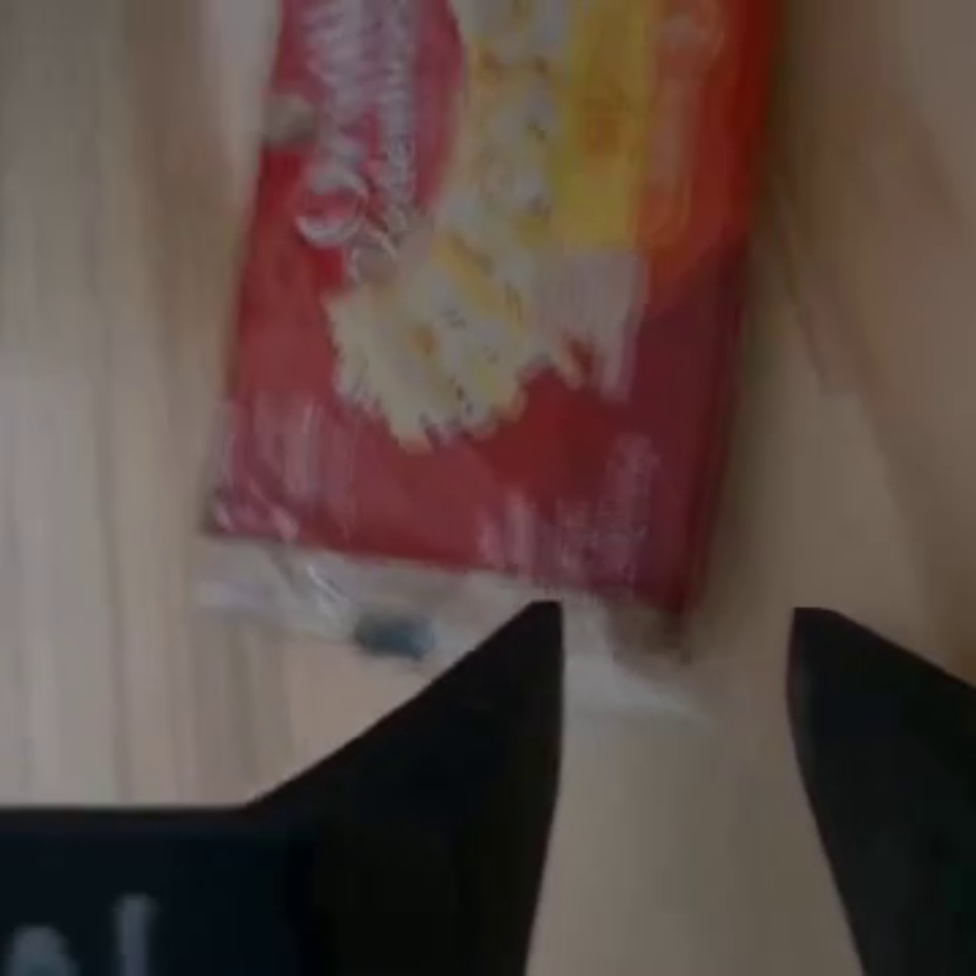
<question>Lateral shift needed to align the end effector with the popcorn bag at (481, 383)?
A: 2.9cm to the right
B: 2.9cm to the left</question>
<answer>B</answer>
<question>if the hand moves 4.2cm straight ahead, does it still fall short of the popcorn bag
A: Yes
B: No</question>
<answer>B</answer>
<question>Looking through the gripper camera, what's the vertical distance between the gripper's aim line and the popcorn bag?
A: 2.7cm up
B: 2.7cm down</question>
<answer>A</answer>
